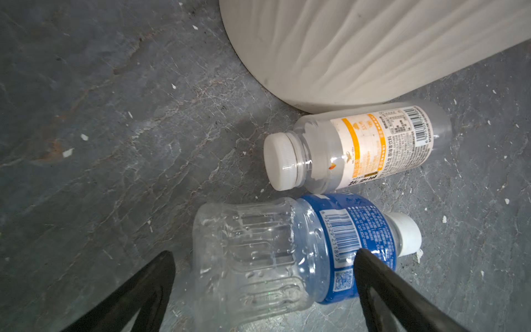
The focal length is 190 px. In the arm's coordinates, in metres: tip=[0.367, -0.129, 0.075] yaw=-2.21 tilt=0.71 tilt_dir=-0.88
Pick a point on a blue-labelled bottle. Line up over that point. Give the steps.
Blue-labelled bottle: at (275, 251)
Going straight down, the gripper lands at: (263, 263)
Error right in the picture ≈ 0.007 m
Error up in the picture ≈ 0.005 m
Picture right, in the arm's axes = (cos(yaw), sin(yaw)) = (cos(-2.21), sin(-2.21)) = (-0.597, -0.803)
Picture up, in the arm's axes = (-sin(yaw), cos(yaw)) = (0.803, -0.597)
Move = error right × picture right + error up × picture up = 0.007 × (-0.597, -0.803) + 0.005 × (0.803, -0.597) = (0.000, -0.009) m
New position = tip + move = (0.367, -0.129) + (0.000, -0.009) = (0.367, -0.138) m
Length of the move = √(0.000² + (-0.009)²) = 0.009 m
Lined up before moving (within 0.02 m)? 0.009 < 0.02, so yes
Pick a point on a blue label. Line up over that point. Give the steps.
Blue label: at (354, 225)
Going straight down, the gripper lands at: (263, 263)
Error right in the picture ≈ 0.057 m
Error up in the picture ≈ 0.017 m
Picture right, in the arm's axes = (cos(yaw), sin(yaw)) = (cos(-2.21), sin(-2.21)) = (-0.597, -0.803)
Picture up, in the arm's axes = (-sin(yaw), cos(yaw)) = (0.803, -0.597)
Move = error right × picture right + error up × picture up = 0.057 × (-0.597, -0.803) + 0.017 × (0.803, -0.597) = (-0.020, -0.056) m
New position = tip + move = (0.367, -0.129) + (-0.020, -0.056) = (0.347, -0.185) m
Length of the move = √((-0.020)² + (-0.056)²) = 0.059 m
Lined up before moving (within 0.02 m)? 0.059 ≥ 0.02, so no
